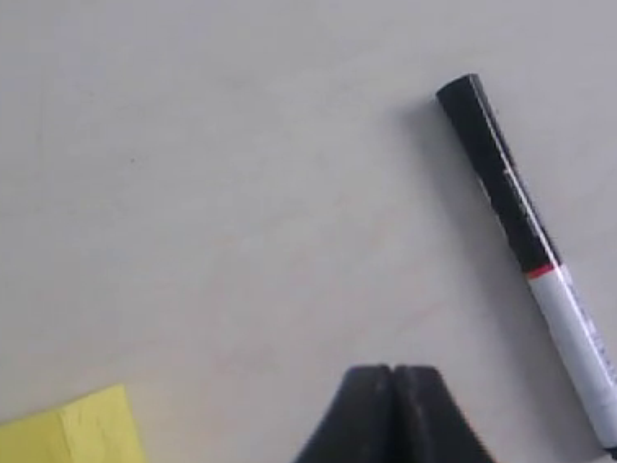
Operator: What's the camera depth reading for the spot at pixel [481, 431]? Tell me briefly.
Robot: Approximately 11.3 in.
Operator: What's the camera depth reading for the marker @ [542, 265]? Tell me briefly.
Robot: Approximately 11.1 in.
Operator: What's the camera depth reading for the spot at pixel [452, 121]? Tell me briefly.
Robot: Approximately 11.5 in.
Operator: What's the camera depth reading for the spot at pixel [297, 74]? Tell me briefly.
Robot: Approximately 12.0 in.
Operator: What's the camera depth reading for the spot at pixel [300, 318]? Tell me briefly.
Robot: Approximately 11.7 in.
Operator: What's the camera depth reading for the spot at pixel [77, 87]? Tell me briefly.
Robot: Approximately 12.3 in.
